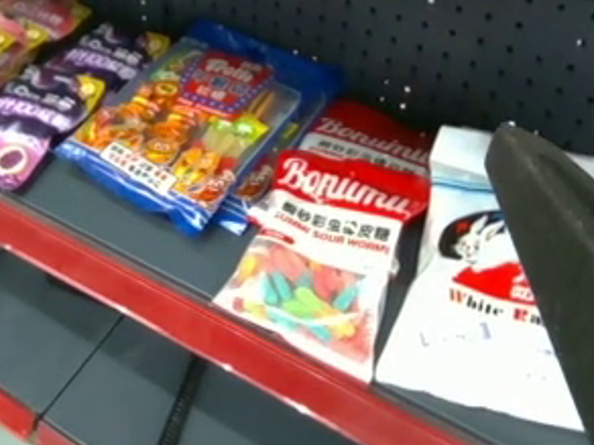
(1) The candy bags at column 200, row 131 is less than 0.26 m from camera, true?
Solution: no
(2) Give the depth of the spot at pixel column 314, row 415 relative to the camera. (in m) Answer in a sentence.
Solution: The estimated depth of the spot at pixel column 314, row 415 from the camera is 0.517 m.
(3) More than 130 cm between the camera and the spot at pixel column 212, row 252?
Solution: no
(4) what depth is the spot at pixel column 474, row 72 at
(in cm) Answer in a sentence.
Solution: Seen from the camera, the spot at pixel column 474, row 72 lies at a depth of 64.1 cm.
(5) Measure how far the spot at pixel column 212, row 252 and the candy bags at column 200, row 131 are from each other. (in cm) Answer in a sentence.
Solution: distance from the spot at pixel column 212, row 252 to the candy bags at column 200, row 131 is roughly 12.1 cm
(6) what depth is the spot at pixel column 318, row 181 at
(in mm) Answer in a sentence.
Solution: The camera sees the spot at pixel column 318, row 181 at a depth of 562 mm.
